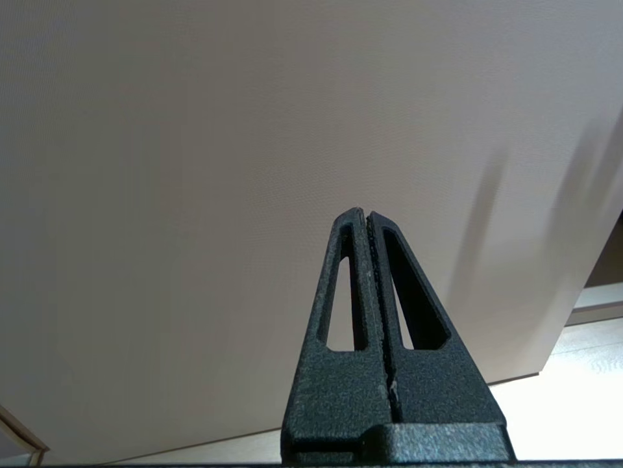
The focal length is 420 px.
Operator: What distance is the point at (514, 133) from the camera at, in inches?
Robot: 18.6 inches
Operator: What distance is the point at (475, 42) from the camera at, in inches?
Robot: 15.8 inches
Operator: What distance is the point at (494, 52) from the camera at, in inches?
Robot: 16.1 inches
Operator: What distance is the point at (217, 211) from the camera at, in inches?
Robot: 19.1 inches
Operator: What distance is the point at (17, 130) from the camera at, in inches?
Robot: 15.7 inches
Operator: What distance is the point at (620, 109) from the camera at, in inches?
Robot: 18.6 inches
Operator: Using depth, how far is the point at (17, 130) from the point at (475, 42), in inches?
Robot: 17.3 inches
